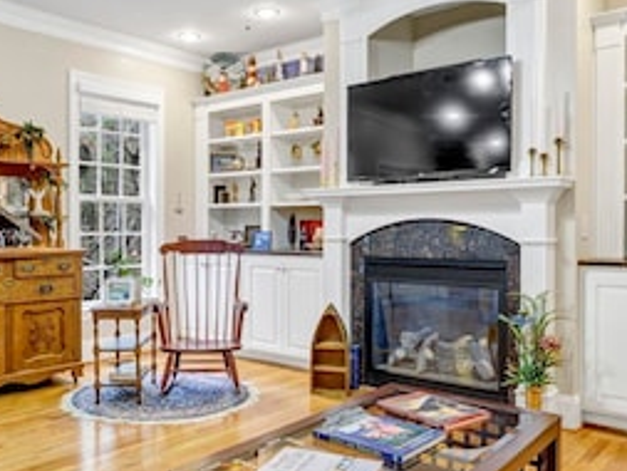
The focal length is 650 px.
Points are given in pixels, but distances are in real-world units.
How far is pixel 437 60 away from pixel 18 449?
3.45m

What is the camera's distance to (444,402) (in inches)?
91.8

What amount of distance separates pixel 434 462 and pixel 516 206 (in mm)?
2124

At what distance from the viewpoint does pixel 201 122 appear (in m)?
5.87

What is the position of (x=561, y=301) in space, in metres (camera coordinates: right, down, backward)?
(1.34, 0.36, -3.63)

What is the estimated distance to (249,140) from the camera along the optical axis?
5.59m

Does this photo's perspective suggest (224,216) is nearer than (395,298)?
No

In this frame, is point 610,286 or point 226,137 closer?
point 610,286

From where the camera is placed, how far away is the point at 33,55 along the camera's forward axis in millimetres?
4658

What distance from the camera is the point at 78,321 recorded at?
4.45m

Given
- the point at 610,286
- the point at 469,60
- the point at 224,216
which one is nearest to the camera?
the point at 610,286

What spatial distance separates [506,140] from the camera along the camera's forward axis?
3671 mm

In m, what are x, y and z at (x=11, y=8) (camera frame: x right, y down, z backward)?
(-2.14, -1.59, -4.47)

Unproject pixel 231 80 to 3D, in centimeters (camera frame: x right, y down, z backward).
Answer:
(-74, -136, -569)

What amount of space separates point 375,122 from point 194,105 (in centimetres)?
232

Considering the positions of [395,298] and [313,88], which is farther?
[313,88]

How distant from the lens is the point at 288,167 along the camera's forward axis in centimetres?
542

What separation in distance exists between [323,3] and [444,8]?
2.68 ft

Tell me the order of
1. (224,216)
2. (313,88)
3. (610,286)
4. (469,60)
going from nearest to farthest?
(610,286)
(469,60)
(313,88)
(224,216)

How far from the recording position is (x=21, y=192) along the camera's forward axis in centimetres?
460

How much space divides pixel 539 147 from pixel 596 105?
1.50 ft

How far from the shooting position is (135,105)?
5.43m

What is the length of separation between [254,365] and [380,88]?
2374mm
